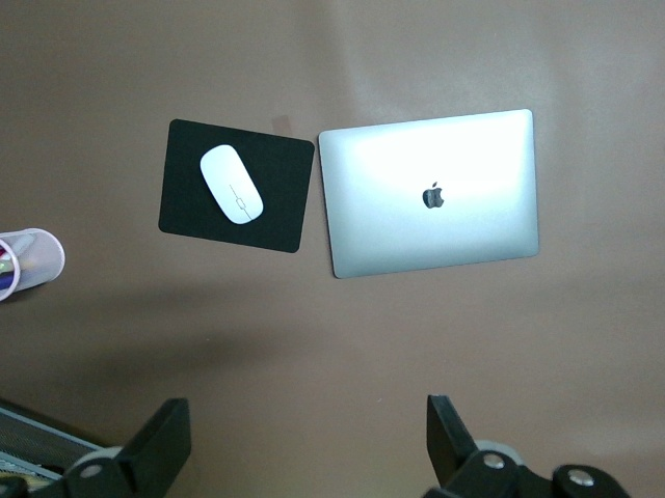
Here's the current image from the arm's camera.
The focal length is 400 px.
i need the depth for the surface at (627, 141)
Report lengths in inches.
22.7
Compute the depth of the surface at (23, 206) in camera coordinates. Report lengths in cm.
58.1
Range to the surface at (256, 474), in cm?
64.2
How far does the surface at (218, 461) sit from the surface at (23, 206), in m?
0.485
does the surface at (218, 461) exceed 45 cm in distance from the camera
Yes.
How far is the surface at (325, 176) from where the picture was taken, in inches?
22.5
